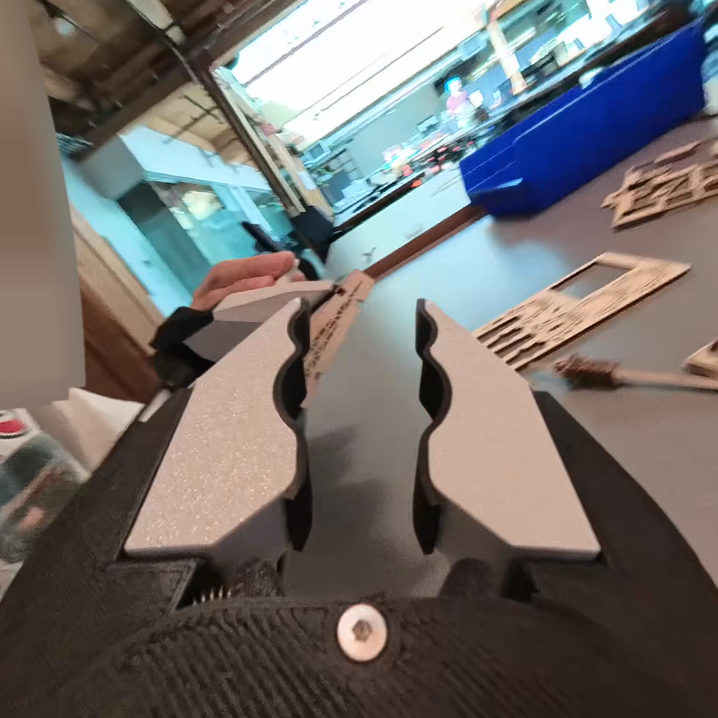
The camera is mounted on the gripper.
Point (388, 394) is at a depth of thirty-six centimetres.
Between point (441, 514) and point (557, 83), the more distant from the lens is point (557, 83).
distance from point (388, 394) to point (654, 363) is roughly twenty centimetres
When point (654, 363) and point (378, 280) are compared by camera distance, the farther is point (378, 280).
